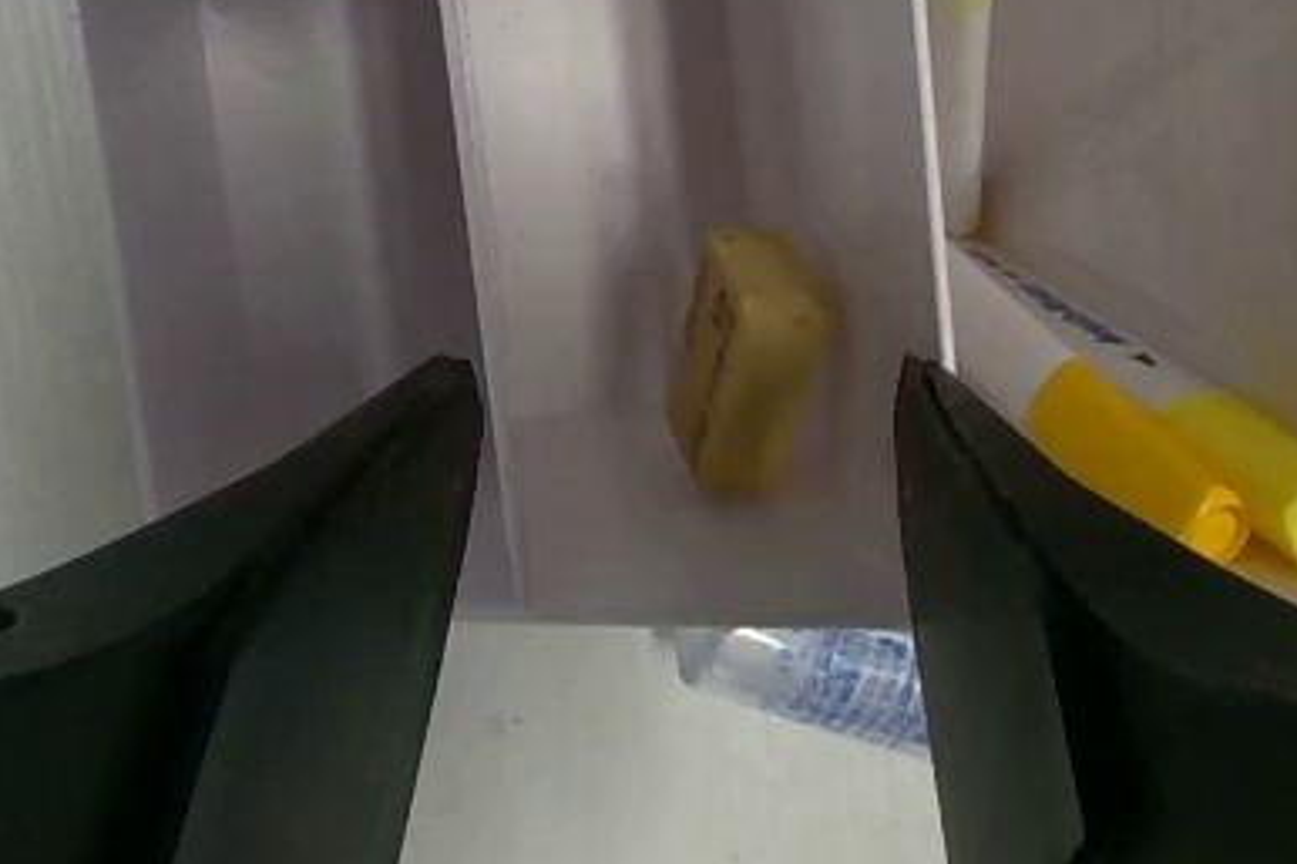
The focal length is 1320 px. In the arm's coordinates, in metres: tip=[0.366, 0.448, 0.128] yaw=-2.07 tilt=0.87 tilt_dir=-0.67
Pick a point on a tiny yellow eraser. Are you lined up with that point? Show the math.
Tiny yellow eraser: pixel (757, 321)
Going straight down, the gripper lands at: (599, 310)
Error right in the picture ≈ 0.014 m
Error up in the picture ≈ 0.006 m
Picture right, in the arm's axes = (cos(yaw), sin(yaw)) = (cos(-2.07), sin(-2.07)) = (-0.479, -0.878)
Picture up, in the arm's axes = (-sin(yaw), cos(yaw)) = (0.878, -0.479)
Move = error right × picture right + error up × picture up = 0.014 × (-0.479, -0.878) + 0.006 × (0.878, -0.479) = (-0.001, -0.015) m
Goal = tip + move = (0.366, 0.448) + (-0.001, -0.015) = (0.365, 0.433) m
Length of the move = √((-0.001)² + (-0.015)²) = 0.015 m
Lined up (within 0.02 m)? 0.015 < 0.02, so yes
